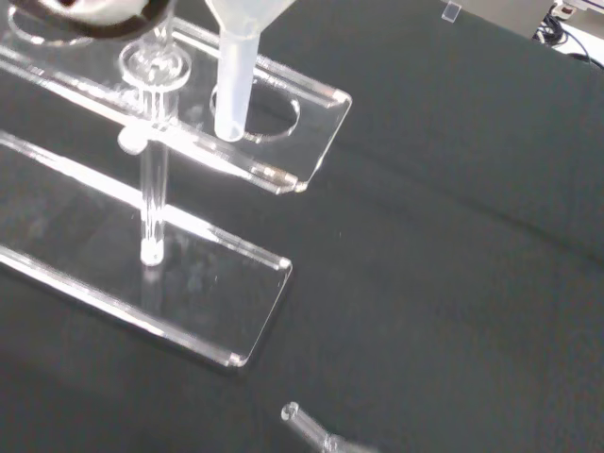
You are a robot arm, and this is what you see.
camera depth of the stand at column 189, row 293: 43.2 cm
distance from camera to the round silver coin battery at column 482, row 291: No round silver coin battery in view
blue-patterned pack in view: False
